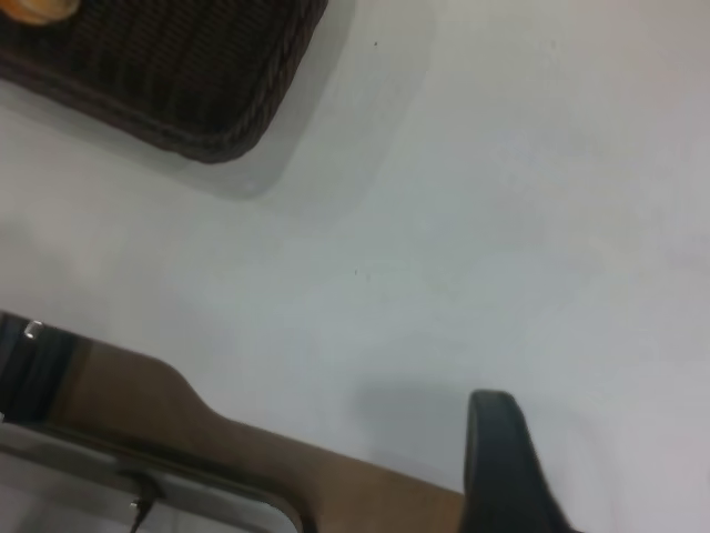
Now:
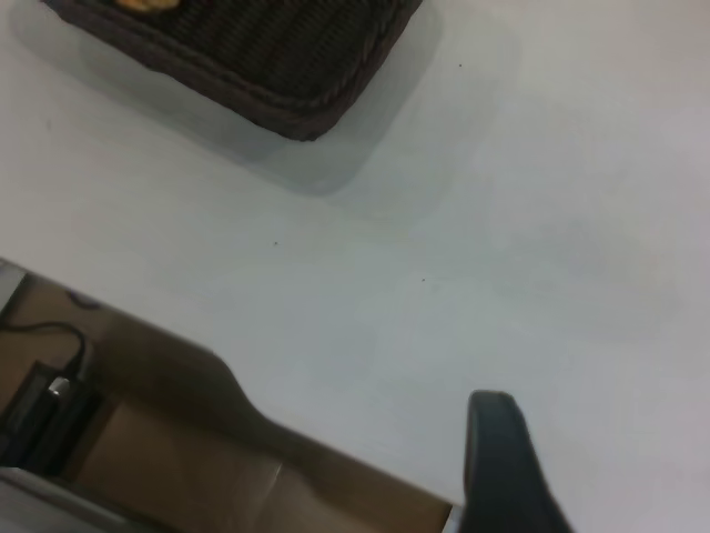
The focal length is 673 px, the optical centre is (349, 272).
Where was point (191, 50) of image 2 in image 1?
[96, 92]
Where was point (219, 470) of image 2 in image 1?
hidden
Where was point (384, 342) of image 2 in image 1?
[325, 338]
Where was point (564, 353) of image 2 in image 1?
[489, 330]
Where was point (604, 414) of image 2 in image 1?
[527, 382]
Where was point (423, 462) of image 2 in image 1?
[369, 443]
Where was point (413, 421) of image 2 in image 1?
[357, 408]
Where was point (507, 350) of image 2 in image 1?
[438, 332]
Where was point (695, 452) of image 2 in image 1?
[608, 407]
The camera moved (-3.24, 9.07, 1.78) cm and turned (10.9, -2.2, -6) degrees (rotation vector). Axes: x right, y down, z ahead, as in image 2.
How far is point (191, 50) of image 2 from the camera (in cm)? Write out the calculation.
In image 1: (96, 92)
Lens distortion: small
Without the rotation = (96, 92) rotated by (-10.9, 2.2, 6) degrees = (146, 203)
Parallax in y = 203 - 50 = 153 px
Pixels from centre = 203 - 272 = -69 px
Depth = (focal length · move down - pixels from centre · move ahead) / parallax = (673 · 9.07 - (-69) · 1.78) / 153 = (6104.11 - (-122.82)) / 153 = 6226.93 / 153 = 40.7 cm
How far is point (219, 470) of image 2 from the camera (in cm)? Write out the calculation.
In image 1: hidden, so can't triangulate
Depth by eye ≈ 124.5 cm
